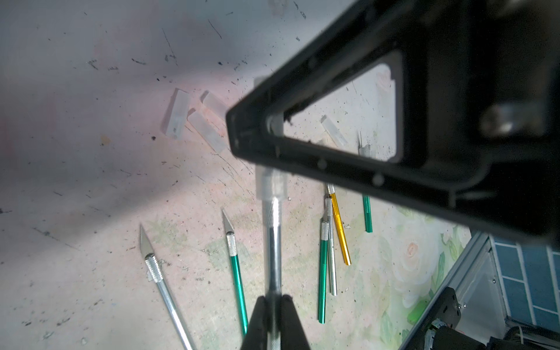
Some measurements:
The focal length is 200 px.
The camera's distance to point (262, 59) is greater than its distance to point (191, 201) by 0.034 m.
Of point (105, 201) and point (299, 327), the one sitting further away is point (105, 201).
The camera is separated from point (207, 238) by 0.182 m.
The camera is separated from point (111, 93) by 0.151 m.
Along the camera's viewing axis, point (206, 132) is 0.178 m out.
